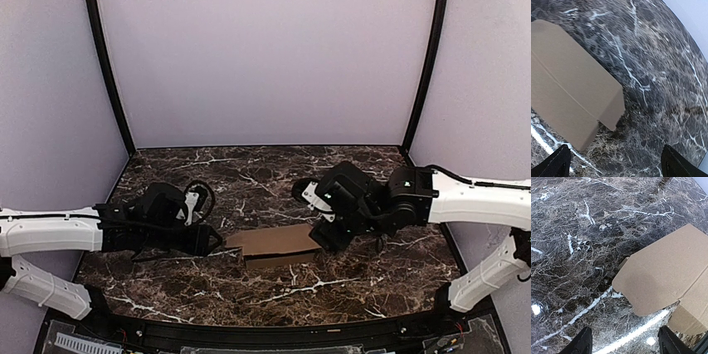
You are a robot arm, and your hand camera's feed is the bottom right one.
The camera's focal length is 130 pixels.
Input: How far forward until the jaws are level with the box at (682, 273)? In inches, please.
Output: That'd be 3.1in.
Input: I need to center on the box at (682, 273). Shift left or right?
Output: right
